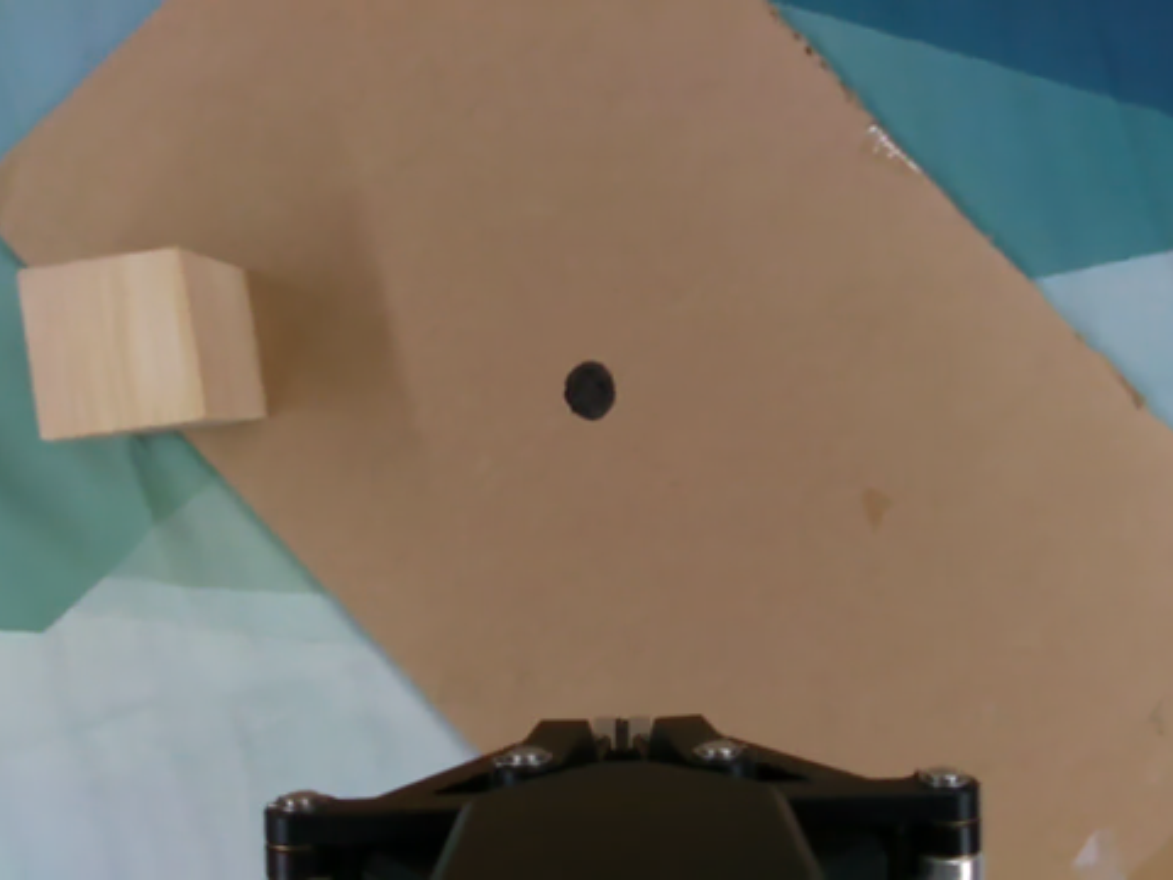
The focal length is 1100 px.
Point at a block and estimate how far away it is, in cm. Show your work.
Position in the image: (140, 333)
Edges: (129, 254), (153, 428)
Size in the image = √((153 − 129)² + (428 − 254)²) = 176 px
True size ≈ 6.0 cm
Depth = focal length × true size ÷ size in the image = 1100 × 6.0 ÷ 176 = 37.5 cm
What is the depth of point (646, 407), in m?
0.43
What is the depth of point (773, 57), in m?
0.43
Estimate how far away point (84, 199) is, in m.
0.44
